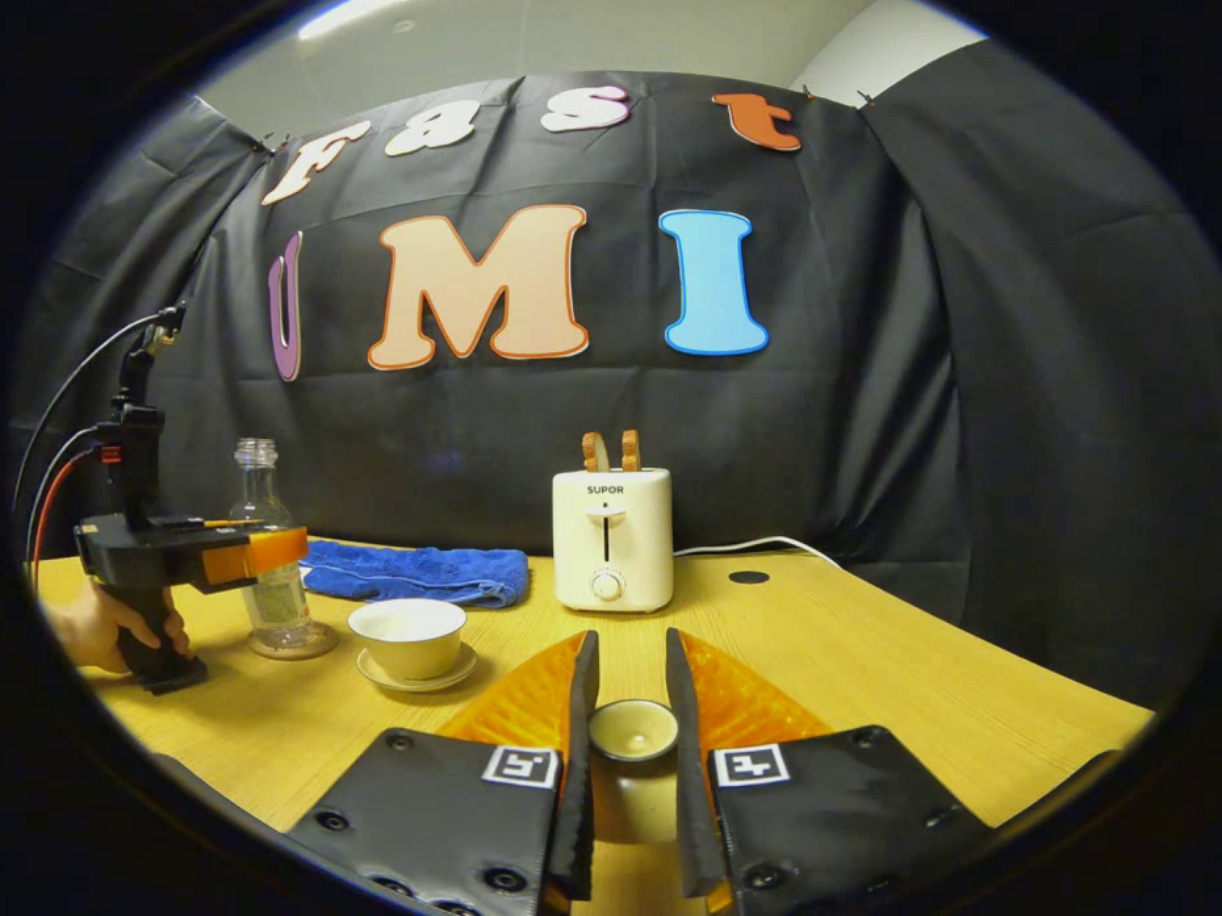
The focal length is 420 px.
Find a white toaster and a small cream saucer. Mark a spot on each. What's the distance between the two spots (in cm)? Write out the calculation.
White toaster: at (610, 503), depth ≈ 42.4 cm
Small cream saucer: at (369, 668), depth ≈ 23.2 cm
Difference across the image ≈ 21.7 cm
Depth difference = 42.4 - 23.2 = 19.2 cm
Distance = √(difference across the image² + depth difference²) = √(21.7² + 19.2²) = 29.0 cm
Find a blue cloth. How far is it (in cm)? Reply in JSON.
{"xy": [475, 578], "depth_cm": 45.3}
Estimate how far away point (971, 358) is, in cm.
51.2
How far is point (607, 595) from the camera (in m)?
0.41
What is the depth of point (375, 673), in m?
0.23
